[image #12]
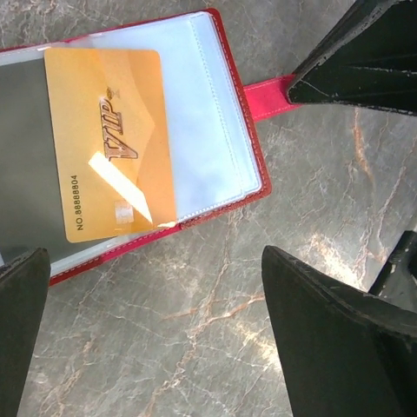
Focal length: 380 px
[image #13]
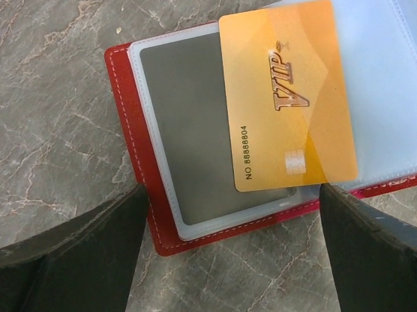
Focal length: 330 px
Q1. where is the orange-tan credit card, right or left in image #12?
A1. left

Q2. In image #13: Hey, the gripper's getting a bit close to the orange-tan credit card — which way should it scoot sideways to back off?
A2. left

